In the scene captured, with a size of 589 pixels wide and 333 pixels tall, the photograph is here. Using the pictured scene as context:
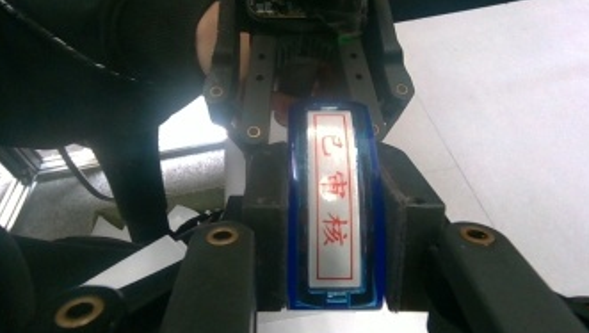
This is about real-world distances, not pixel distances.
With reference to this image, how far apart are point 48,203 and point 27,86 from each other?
122.8cm

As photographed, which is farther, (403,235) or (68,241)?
(68,241)

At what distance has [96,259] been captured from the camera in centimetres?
34.4

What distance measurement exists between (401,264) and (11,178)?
160.6 cm

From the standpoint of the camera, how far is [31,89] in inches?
10.78

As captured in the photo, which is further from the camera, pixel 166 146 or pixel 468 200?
pixel 166 146

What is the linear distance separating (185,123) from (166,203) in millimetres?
996

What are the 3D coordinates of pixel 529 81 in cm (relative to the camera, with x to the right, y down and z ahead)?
(23.6, -8.6, 38.5)

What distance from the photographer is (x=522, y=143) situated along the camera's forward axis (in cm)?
33.4

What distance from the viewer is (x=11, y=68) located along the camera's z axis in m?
0.266

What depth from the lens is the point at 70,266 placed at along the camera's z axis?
335mm

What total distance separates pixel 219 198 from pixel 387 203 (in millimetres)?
1156

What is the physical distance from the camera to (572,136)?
33.3 centimetres

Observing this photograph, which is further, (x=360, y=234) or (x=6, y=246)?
(x=6, y=246)

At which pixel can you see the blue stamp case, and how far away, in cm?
(333,207), 7.9 cm

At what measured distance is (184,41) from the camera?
24.4 cm

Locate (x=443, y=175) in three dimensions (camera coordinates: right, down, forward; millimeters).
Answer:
(124, 7, 322)

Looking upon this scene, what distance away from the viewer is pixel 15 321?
26.7 cm
